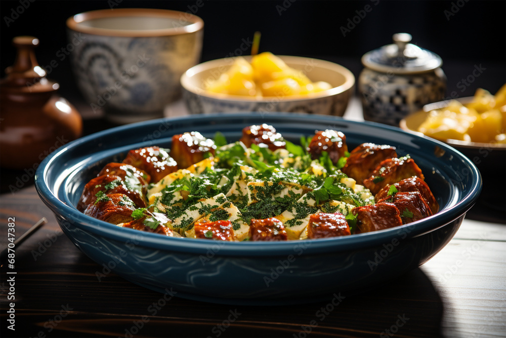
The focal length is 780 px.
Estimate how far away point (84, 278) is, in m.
0.57
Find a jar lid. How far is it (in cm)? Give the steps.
Pixel: (401, 57)
Edge pixels: (362, 57), (440, 58)
Size in the image = sqrt((440 - 362)**2 + (58 - 57)**2) = 78 px
Actual size ~ 8.2 cm
Distance = focal length * actual size / size in the image = 780 * 8.2 / 78 = 82.0 cm
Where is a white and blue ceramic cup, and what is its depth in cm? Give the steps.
Pixel: (133, 59)
Edge pixels: (73, 71), (202, 42)
Size in the image = sqrt((202 - 73)**2 + (71 - 42)**2) = 132 px
Actual size ~ 13.9 cm
Distance = focal length * actual size / size in the image = 780 * 13.9 / 132 = 82.1 cm
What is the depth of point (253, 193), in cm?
59.1
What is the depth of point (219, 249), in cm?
50.4
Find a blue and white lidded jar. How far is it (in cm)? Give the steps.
Pixel: (399, 80)
Edge pixels: (363, 108), (436, 54)
Size in the image = sqrt((436 - 363)**2 + (108 - 54)**2) = 91 px
Actual size ~ 9.4 cm
Distance = focal length * actual size / size in the image = 780 * 9.4 / 91 = 80.6 cm
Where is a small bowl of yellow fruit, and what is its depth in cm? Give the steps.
Pixel: (267, 85)
Edge pixels: (182, 85), (353, 85)
Size in the image = 353 - 182 = 171 px
Actual size ~ 17.5 cm
Distance = focal length * actual size / size in the image = 780 * 17.5 / 171 = 79.8 cm
